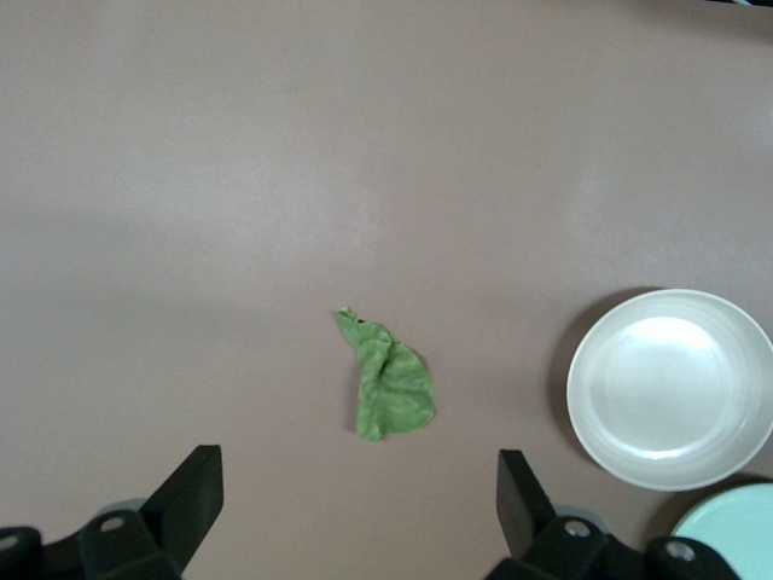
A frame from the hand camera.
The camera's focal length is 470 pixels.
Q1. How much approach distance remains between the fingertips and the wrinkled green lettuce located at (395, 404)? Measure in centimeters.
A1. 31.6cm ahead.

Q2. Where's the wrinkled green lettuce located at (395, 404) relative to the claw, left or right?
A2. right

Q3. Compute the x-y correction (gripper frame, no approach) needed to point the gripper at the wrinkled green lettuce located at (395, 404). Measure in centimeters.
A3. Move the gripper 1.5cm to the right and 7.9cm down.

